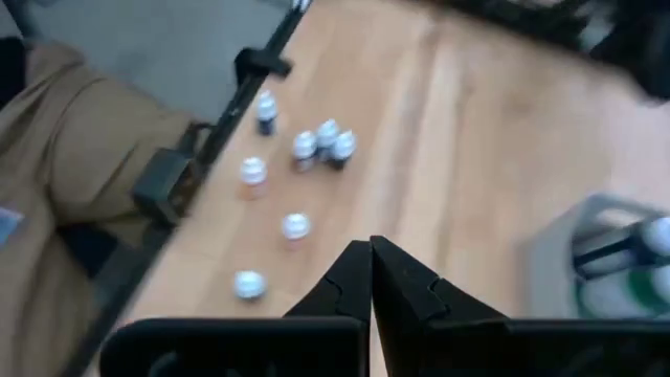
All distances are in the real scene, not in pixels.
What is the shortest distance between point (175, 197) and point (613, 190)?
47.1 cm

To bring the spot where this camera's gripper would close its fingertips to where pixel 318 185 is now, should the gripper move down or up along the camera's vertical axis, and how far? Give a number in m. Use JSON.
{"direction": "up", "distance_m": 0.022}

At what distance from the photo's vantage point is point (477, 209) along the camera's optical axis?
0.346m

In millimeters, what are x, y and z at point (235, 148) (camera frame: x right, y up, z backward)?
(-98, 40, -325)

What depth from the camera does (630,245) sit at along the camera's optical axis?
268 mm

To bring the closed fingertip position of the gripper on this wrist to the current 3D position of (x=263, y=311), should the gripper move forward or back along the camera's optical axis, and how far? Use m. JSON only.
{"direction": "forward", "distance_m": 0.154}

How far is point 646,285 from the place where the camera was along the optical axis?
0.820ft

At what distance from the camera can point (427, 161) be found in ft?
1.190

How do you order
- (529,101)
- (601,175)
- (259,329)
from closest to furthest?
(259,329) → (601,175) → (529,101)

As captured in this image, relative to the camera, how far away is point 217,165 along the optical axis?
31.4 centimetres

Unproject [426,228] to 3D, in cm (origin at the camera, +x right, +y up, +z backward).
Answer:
(8.6, -3.7, -32.4)

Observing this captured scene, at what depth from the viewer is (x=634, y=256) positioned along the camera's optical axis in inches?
10.38

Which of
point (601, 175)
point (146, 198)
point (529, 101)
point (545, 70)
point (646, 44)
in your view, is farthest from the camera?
point (545, 70)

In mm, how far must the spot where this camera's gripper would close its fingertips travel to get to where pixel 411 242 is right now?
216

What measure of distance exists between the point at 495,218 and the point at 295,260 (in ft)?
0.684

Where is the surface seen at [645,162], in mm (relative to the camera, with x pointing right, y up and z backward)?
(394, 35, -428)

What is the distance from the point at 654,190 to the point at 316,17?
473 millimetres

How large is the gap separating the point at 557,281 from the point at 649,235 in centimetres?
7.4

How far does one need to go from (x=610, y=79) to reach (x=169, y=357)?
658 millimetres

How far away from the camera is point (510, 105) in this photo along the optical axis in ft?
1.412

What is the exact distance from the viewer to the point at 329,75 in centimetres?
39.4

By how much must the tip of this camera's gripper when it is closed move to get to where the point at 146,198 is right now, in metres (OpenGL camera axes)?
(-0.144, 0.013, -0.126)

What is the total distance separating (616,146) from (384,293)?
19.77 inches

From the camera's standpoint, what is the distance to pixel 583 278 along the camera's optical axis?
305mm

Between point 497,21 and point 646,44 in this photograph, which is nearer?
point 646,44

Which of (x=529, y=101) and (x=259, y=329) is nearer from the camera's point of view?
(x=259, y=329)

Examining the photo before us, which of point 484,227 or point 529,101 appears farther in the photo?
point 529,101
